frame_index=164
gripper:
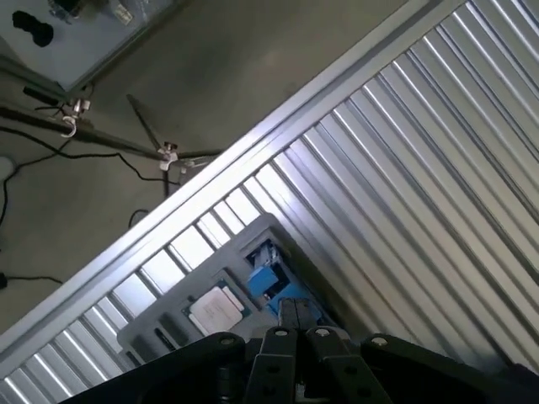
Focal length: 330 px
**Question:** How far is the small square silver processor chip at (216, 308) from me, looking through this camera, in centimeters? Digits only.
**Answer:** 31.9

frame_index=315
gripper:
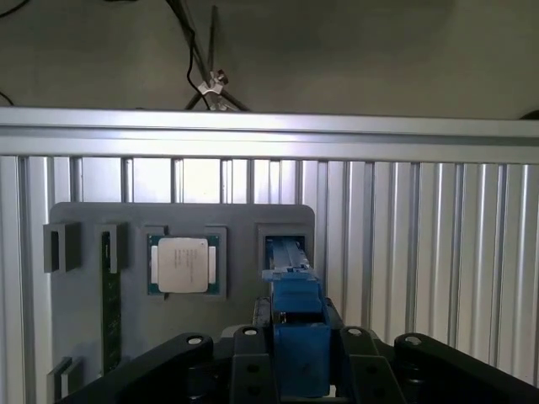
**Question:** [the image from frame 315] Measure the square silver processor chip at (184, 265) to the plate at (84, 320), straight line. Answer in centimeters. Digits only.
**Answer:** 9.3

